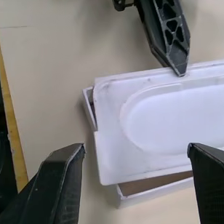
Depth reading at the insert at (214, 111)? Roughly is fine. 19 cm from the camera.
Say how far the insert at (214, 111) is from pixel (141, 154). Roughly is fine. Just about 6 cm.
By how much does the camera's distance to pixel (160, 96) exceed its distance to pixel (201, 161)? Roughly is fine. 11 cm behind.
